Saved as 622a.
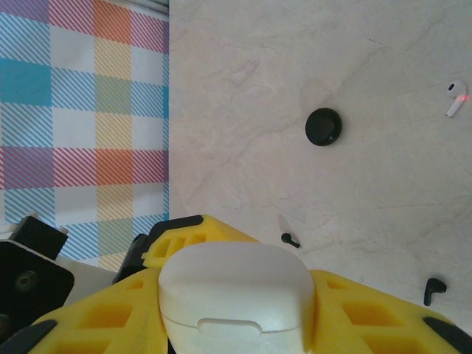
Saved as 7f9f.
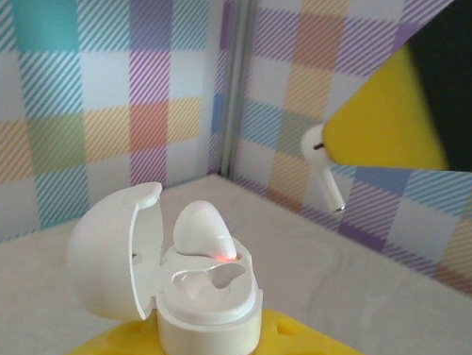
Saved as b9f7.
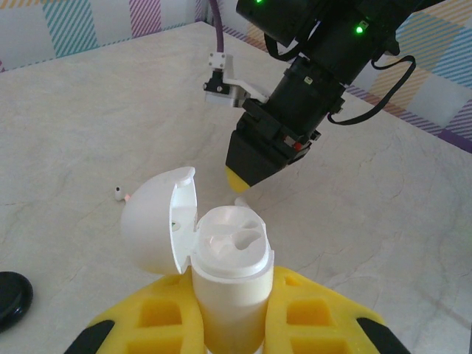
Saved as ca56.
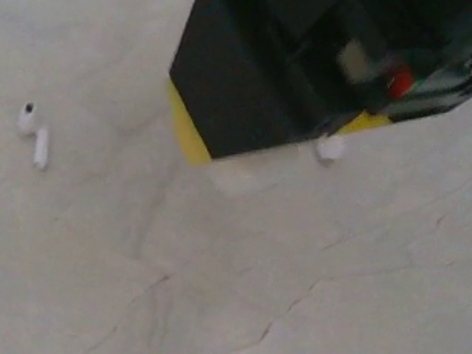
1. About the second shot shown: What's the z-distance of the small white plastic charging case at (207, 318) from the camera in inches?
2.5 inches.
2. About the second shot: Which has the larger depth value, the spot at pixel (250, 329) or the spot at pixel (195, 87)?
The spot at pixel (195, 87).
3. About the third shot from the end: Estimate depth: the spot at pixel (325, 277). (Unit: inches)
20.9 inches.
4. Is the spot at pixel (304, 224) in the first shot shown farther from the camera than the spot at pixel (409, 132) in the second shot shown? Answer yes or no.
Yes.
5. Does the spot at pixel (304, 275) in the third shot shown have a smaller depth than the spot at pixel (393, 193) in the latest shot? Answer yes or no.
Yes.
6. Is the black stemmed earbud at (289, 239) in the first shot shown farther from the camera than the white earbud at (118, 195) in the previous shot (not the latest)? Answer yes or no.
Yes.
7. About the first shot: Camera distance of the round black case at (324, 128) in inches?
14.3 inches.
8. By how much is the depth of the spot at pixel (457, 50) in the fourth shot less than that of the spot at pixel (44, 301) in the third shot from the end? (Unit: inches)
9.2 inches.
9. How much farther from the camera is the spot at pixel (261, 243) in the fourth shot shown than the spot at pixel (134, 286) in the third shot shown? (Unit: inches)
1.6 inches.
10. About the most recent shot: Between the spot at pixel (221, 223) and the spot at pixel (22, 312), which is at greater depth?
The spot at pixel (221, 223).
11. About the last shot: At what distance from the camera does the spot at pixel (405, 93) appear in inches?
7.1 inches.
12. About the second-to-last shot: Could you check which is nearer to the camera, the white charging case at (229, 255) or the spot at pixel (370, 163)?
The white charging case at (229, 255).
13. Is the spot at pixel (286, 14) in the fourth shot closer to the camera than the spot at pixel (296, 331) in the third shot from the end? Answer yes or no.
No.
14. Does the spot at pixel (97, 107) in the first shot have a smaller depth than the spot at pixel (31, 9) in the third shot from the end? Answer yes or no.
No.
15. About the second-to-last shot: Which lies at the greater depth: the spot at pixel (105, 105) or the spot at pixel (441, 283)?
The spot at pixel (105, 105).
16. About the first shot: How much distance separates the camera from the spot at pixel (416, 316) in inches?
2.4 inches.
